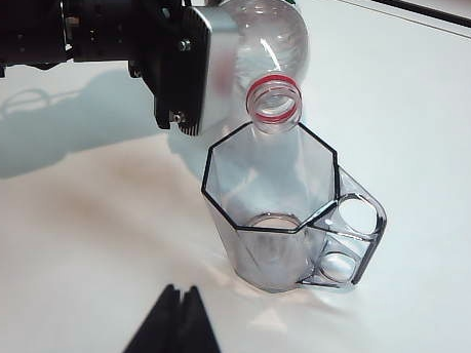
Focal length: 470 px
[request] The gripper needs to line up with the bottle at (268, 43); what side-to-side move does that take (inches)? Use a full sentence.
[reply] Compared with the fingertips, the bottle at (268, 43) sits off to the side by 1 in right.
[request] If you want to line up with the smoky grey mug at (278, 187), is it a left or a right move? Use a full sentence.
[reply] The lateral correction needed for the smoky grey mug at (278, 187) is to the right.
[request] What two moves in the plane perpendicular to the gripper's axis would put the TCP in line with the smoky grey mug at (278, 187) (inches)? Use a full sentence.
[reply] To center the smoky grey mug at (278, 187) on the tool axis, the gripper moves 2 in right and 5 in down.
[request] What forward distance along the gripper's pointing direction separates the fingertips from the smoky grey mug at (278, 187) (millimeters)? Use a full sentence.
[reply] The forward distance from the fingertips along the gripper's pointing direction to the smoky grey mug at (278, 187) is 206 mm.
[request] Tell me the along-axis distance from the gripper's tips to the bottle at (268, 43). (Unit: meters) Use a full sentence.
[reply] The axial distance from the jaws to the bottle at (268, 43) is 0.20 m.
